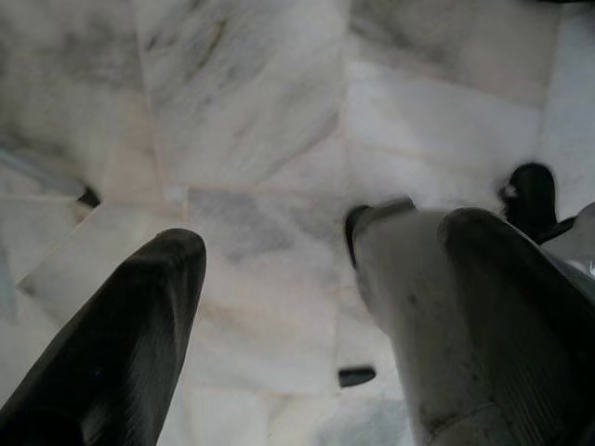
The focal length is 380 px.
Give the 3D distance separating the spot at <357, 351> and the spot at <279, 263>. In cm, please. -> roughly 20.3 cm
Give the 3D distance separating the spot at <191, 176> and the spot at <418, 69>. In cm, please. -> roughly 39.5 cm
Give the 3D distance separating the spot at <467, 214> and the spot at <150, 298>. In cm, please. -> roughly 7.7 cm
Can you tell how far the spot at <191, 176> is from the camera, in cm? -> The camera is 62.1 cm from the spot at <191, 176>.
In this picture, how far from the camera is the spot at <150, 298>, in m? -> That's 0.066 m.
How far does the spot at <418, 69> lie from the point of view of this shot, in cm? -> Estimated at 56.9 cm.
